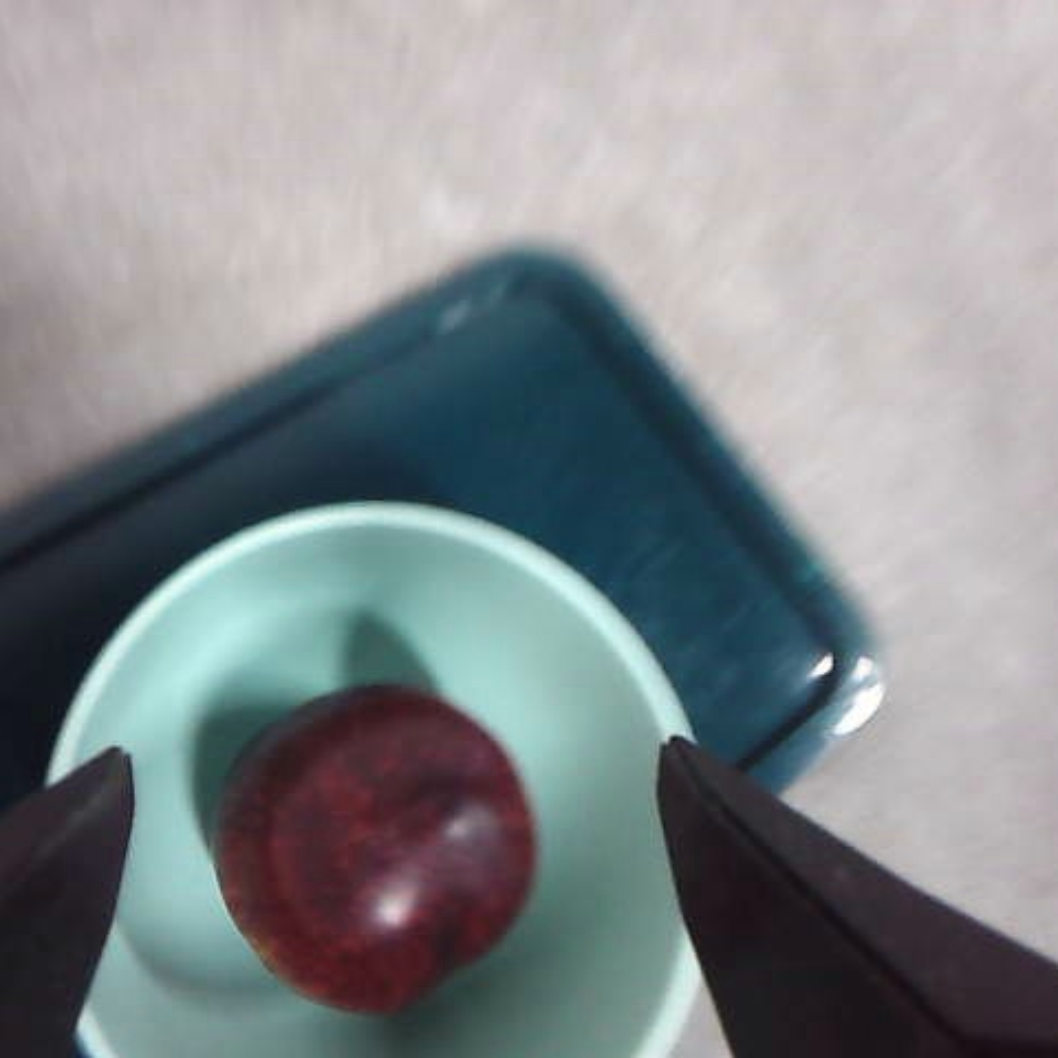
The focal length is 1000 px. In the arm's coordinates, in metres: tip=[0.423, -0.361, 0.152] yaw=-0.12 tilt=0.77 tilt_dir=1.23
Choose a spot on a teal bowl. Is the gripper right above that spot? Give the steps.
Teal bowl: at (322, 600)
Spot straight below the gripper: (337, 825)
Offset right in the image ≈ 0.000 m
Offset up in the image ≈ 0.051 m
Image right, in the arm's axes = (cos(yaw), sin(yaw)) = (cos(-0.12), sin(-0.12)) = (0.993, -0.120)
Image up, in the arm's axes = (-sin(yaw), cos(yaw)) = (0.120, 0.993)
Move = offset right × image right + offset up × image up = 0.000 × (0.993, -0.120) + 0.051 × (0.120, 0.993) = (0.006, 0.051) m
Target = tip + move = (0.423, -0.361) + (0.006, 0.051) = (0.429, -0.310) m
Length of the move = √(0.006² + 0.051²) = 0.051 m
Lined up (within 0.02 m)? 0.051 ≥ 0.02, so no
